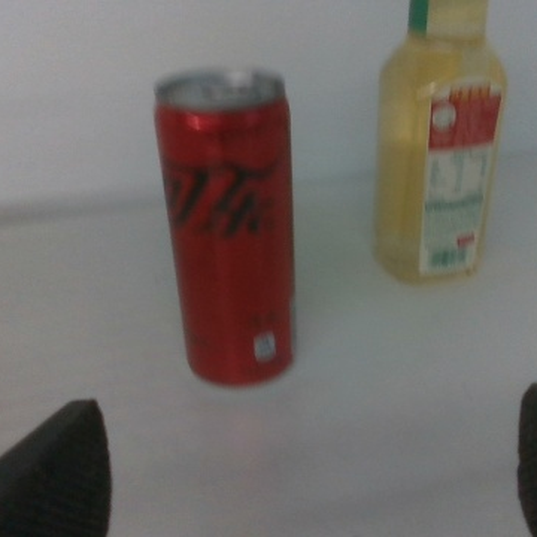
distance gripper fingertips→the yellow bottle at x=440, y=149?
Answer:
11.1 in.
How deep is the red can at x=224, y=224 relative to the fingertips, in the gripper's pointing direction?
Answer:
6.7 in.
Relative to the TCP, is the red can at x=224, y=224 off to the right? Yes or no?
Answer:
No.
